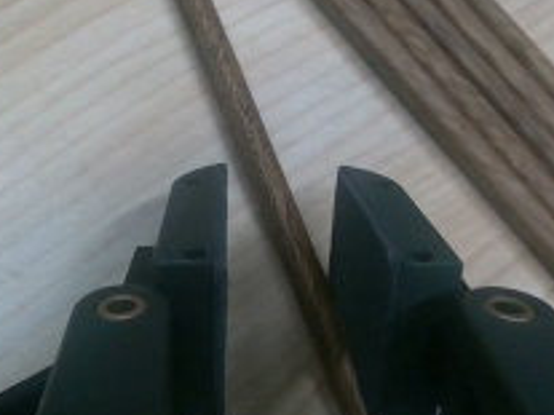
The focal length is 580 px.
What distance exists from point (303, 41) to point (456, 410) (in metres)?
0.089

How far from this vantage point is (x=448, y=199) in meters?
0.123

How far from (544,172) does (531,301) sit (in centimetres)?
6.0

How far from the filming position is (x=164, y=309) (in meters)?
0.069

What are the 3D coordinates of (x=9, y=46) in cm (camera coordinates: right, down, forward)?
(-5.9, -3.6, 12.3)

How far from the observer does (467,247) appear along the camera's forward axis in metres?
0.120

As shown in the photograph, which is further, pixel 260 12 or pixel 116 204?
pixel 260 12

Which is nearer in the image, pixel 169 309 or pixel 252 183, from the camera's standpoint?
pixel 169 309

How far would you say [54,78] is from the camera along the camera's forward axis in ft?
0.399

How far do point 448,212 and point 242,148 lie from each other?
44mm

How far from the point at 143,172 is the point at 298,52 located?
1.78 inches

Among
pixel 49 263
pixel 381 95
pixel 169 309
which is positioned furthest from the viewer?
pixel 381 95

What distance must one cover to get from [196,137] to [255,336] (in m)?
0.043

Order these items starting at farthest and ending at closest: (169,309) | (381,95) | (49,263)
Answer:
1. (381,95)
2. (49,263)
3. (169,309)

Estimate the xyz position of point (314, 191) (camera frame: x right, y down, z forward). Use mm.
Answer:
(7, -3, 120)

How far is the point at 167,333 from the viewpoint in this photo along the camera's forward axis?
6.5 cm

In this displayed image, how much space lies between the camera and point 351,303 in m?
0.088

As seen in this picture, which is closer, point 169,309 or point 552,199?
point 169,309

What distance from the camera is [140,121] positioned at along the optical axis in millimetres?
121

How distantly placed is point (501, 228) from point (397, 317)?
56 millimetres

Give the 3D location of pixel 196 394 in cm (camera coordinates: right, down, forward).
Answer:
(-1.1, 2.5, 7.6)

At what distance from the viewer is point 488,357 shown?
0.064 m

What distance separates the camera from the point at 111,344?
63 millimetres
